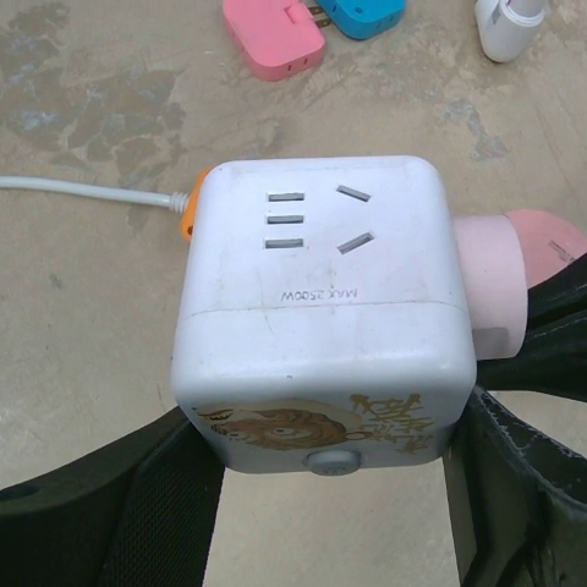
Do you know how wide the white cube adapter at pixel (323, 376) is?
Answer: Around 5.4 cm across.
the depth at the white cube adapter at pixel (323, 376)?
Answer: Depth: 9.2 cm.
